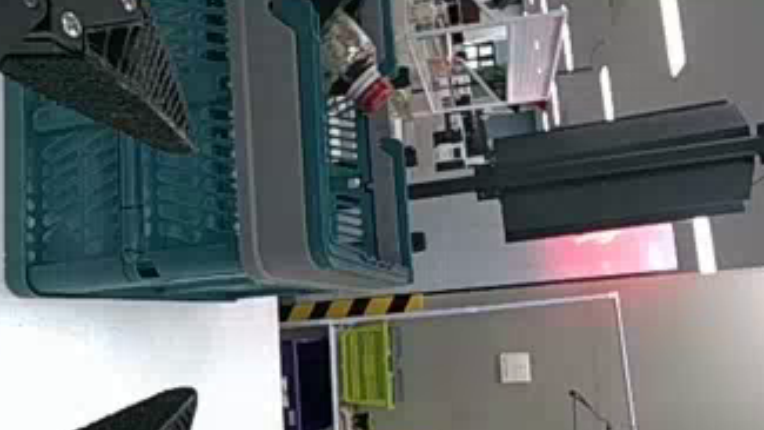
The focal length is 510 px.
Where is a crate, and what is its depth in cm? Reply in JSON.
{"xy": [262, 217], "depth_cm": 31.3}
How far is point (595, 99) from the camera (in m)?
5.593
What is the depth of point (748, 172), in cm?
145.3
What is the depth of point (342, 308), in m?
2.420
